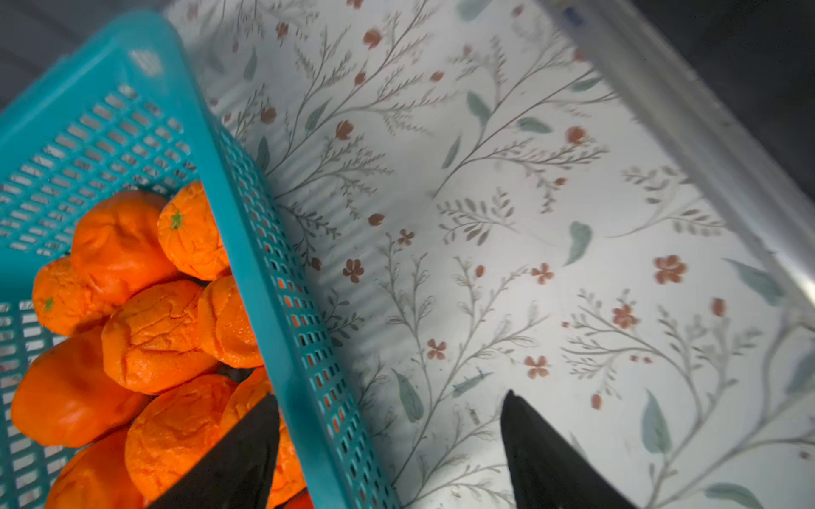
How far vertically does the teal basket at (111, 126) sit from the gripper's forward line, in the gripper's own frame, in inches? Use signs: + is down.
-2.8
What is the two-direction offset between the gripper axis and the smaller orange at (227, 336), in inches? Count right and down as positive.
(-3.7, 0.9)
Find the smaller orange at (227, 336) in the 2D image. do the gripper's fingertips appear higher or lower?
lower
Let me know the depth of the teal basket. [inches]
7.5
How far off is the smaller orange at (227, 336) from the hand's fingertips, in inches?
4.5
